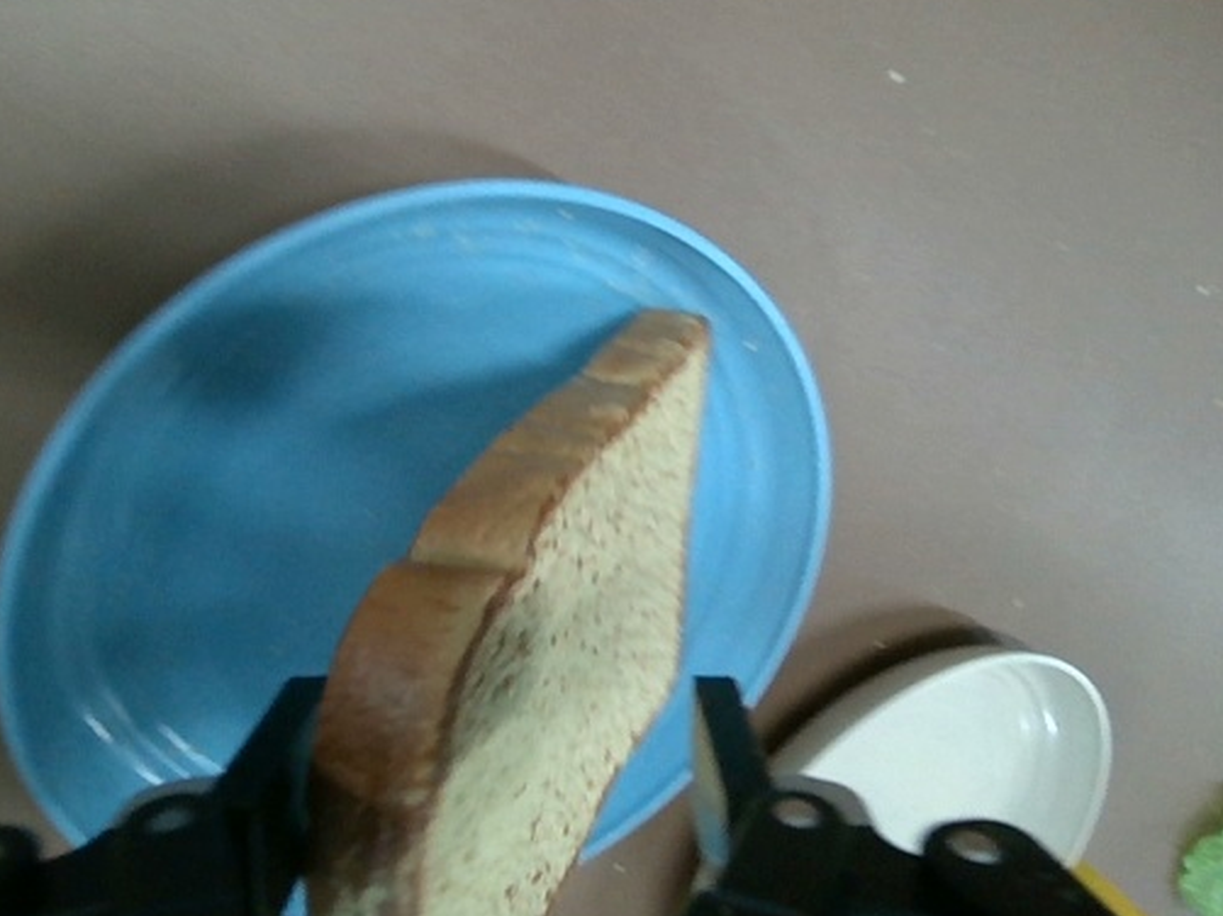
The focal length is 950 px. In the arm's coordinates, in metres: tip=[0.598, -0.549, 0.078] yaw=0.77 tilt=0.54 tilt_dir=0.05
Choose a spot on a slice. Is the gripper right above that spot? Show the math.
Slice: pixel (537, 646)
Spot straight below the gripper: (511, 720)
Error right in the picture ≈ -0.001 m
Error up in the picture ≈ 0.032 m
Picture right, in the arm's axes = (cos(yaw), sin(yaw)) = (cos(0.77), sin(0.77)) = (0.718, 0.696)
Picture up, in the arm's axes = (-sin(yaw), cos(yaw)) = (-0.696, 0.718)
Move = error right × picture right + error up × picture up = -0.001 × (0.718, 0.696) + 0.032 × (-0.696, 0.718) = (-0.023, 0.022) m
Goal = tip + move = (0.598, -0.549) + (-0.023, 0.022) = (0.575, -0.527) m
Length of the move = √((-0.023)² + 0.022²) = 0.032 m
Lined up (within 0.02 m)? 0.032 ≥ 0.02, so no
